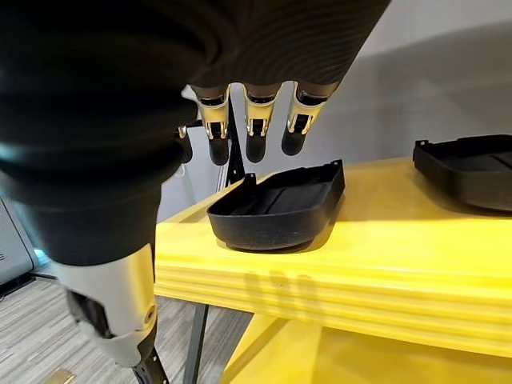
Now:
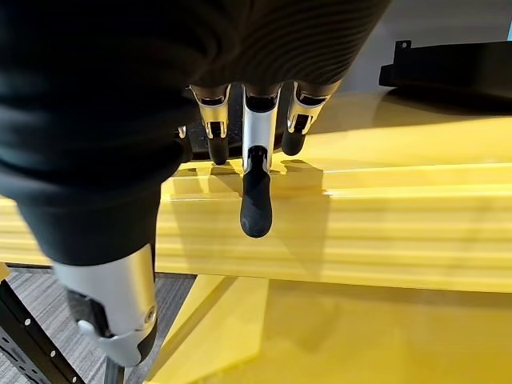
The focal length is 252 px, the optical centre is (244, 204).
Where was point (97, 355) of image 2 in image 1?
[169, 374]
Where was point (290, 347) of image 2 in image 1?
out of view
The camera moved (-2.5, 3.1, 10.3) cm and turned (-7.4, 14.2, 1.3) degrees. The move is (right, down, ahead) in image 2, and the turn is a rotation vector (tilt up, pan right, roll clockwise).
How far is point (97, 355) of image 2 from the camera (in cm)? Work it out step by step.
In image 1: (169, 374)
Lens distortion: small
Without the rotation = (169, 374) rotated by (7.4, -14.2, -1.3) degrees = (107, 347)
Parallax in x = 107 − 97 = 10 px
Pixels from centre = 107 − 244 = -137 px
Depth = (focal length × move right − pixels from centre × move ahead) / parallax = (252 × (-2.5) − (-137) × 10.3) / 10 = (-630 − (-1411.1)) / 10 = 781.1 / 10 = 78.1 cm
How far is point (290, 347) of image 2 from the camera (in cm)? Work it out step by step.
In image 1: out of view, so can't triangulate
Depth ≈ 43.0 cm
